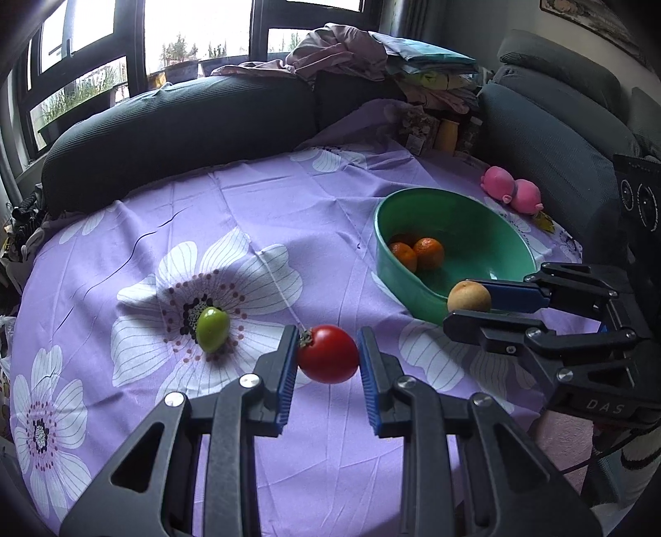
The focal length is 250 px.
Input: Depth reading at the red tomato at <329, 354>?
Output: about 10.2 cm
Input: the spot at <241, 212> vs the spot at <497, 347>, which is further away
Output: the spot at <241, 212>
Input: Tell me how far it is between the red tomato at <329, 354> and the spot at <241, 212>.
Output: about 32.7 cm
Input: does the spot at <424, 219> sit closer to the lens than the spot at <164, 375> does
Reply YES or NO.
Output: NO
Input: What is the distance between the camera and the spot at <358, 281>?
Output: about 25.9 cm
Input: What's the range from the camera to the spot at <410, 198>?
Output: about 31.6 cm
Input: What's the z-distance of the spot at <296, 291> from the camera?
Output: about 26.4 cm
